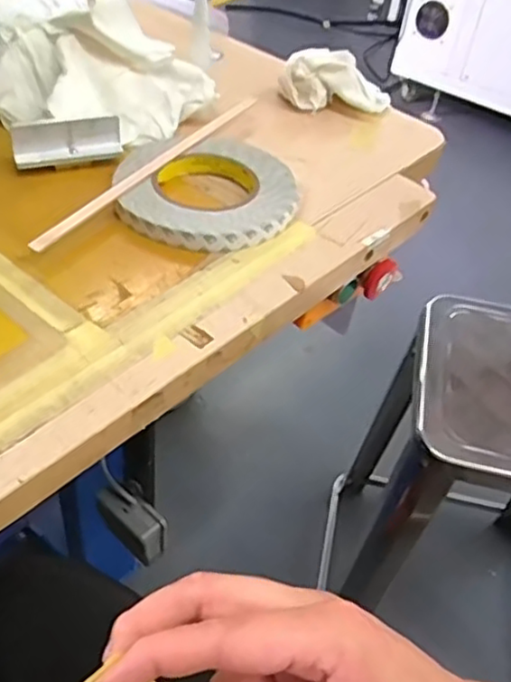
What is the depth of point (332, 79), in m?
0.634
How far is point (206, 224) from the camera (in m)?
0.529
